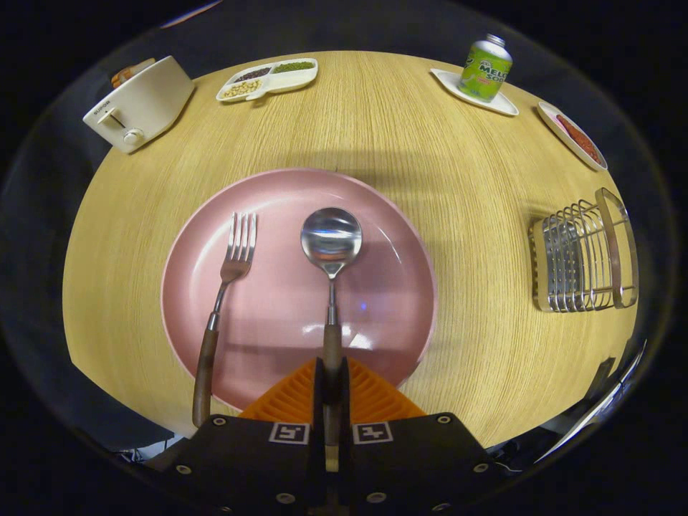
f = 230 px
real distance the spoon located at (331, 247) to the pink plate located at (269, 358)	4 inches
measured depth of the fork located at (237, 261)	7 inches
the table located at (456, 186)/the spoon located at (331, 247) farther from lens	The table
distance the table located at (456, 186) to the fork located at (237, 261)	9 inches
distance from camera to the pink plate located at (269, 358)	7 inches
measured depth of the surface at (458, 304)	7 inches
depth of the surface at (152, 270)	8 inches
